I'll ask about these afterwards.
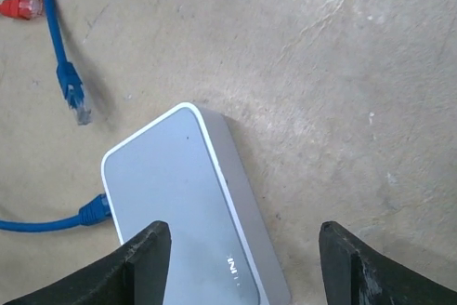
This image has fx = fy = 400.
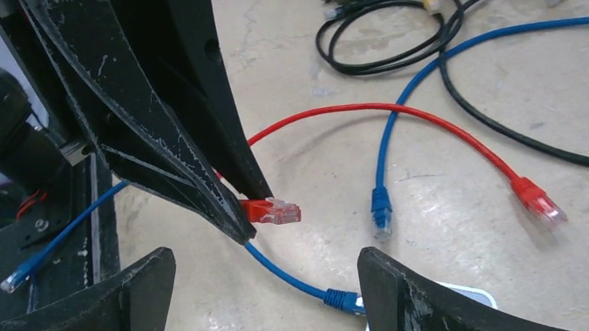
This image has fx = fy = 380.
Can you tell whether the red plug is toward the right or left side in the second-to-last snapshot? Left
